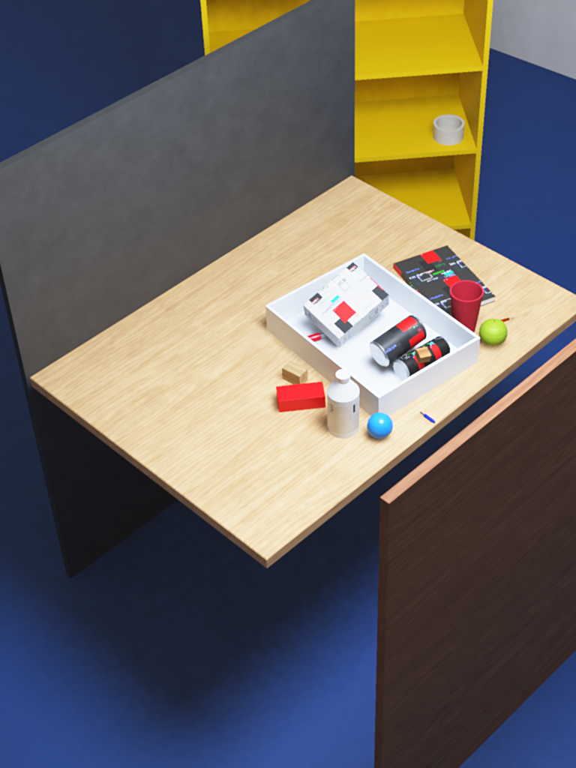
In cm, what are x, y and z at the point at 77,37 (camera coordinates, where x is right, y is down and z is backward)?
(-87.7, -144.7, -570.0)

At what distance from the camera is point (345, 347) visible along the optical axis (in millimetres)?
3166

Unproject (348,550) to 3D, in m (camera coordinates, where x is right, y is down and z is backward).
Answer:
(0.162, 0.445, -3.666)

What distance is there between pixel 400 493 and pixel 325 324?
0.925 m

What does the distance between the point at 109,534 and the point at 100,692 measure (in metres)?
0.460

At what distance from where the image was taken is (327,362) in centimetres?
305.5

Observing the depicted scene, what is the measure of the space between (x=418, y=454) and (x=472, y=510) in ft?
4.582

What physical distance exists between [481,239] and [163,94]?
1874 millimetres

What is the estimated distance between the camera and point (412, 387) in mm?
3001

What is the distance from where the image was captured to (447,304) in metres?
3.247

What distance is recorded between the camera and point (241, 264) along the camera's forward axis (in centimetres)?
340.6

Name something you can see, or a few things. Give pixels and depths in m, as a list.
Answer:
- block (294, 373): 3.060 m
- cup (466, 303): 3.102 m

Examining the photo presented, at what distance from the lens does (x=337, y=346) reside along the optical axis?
316.8 cm

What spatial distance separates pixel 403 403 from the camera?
9.894 feet

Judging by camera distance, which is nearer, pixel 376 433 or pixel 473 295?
pixel 376 433

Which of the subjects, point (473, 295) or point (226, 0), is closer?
point (473, 295)

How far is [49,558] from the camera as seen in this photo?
3.677 metres

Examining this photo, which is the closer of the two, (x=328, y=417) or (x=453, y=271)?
(x=328, y=417)
